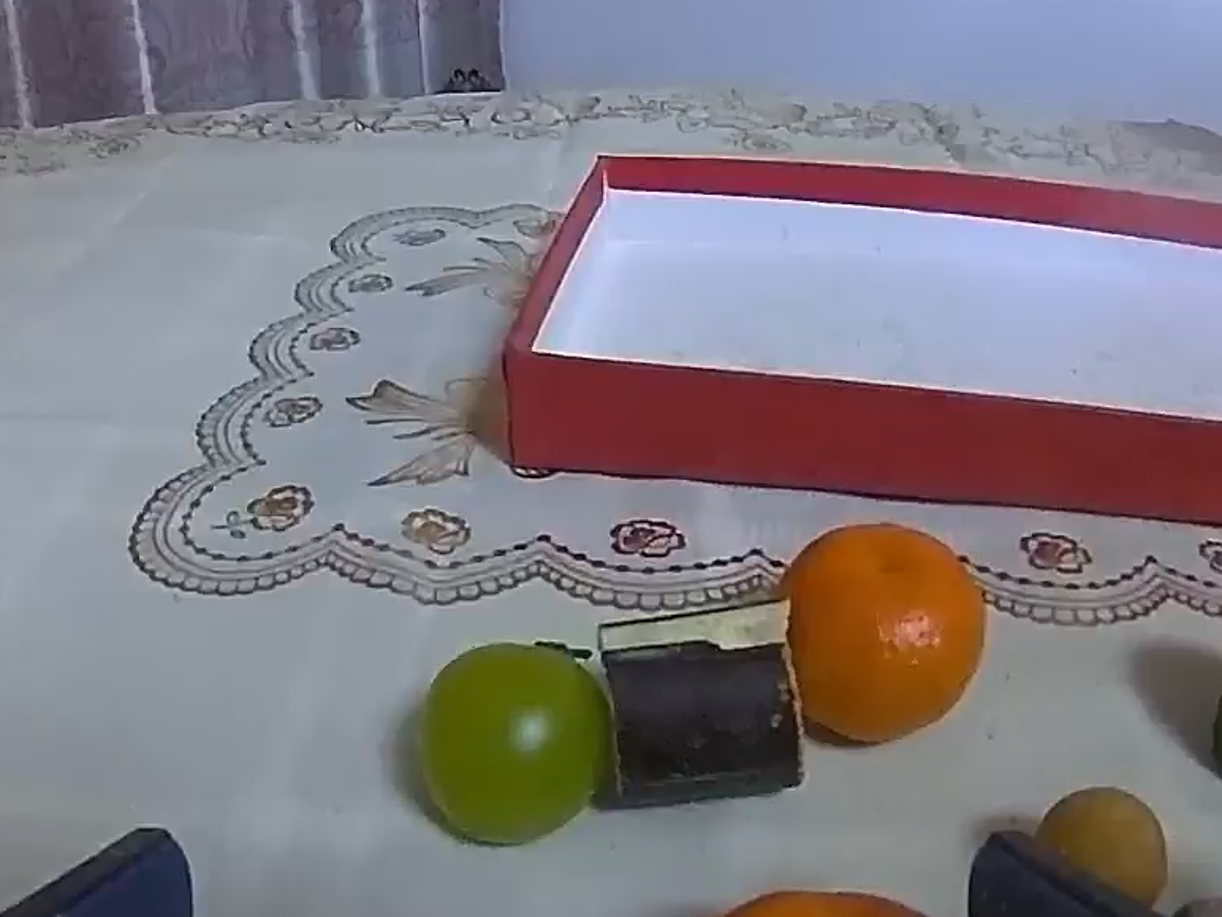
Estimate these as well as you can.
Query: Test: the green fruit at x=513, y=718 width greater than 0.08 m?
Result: no
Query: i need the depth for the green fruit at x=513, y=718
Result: It's about 0.194 m away.
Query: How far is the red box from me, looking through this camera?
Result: Approximately 0.372 m.
